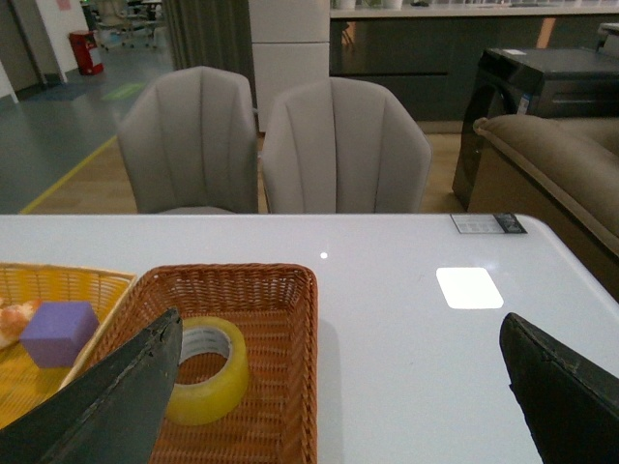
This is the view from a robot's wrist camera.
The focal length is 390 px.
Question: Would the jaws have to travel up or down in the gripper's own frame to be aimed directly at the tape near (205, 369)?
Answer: Down.

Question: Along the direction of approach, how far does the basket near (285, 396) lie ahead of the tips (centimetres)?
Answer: 21.5 centimetres forward.

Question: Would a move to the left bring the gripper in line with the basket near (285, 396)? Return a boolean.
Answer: True

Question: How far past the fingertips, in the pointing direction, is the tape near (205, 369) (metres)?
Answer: Approximately 0.251 metres.

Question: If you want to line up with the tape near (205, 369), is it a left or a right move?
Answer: Left!

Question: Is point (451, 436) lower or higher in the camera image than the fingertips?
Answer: Lower.

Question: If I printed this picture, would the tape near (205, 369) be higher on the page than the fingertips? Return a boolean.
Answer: False.

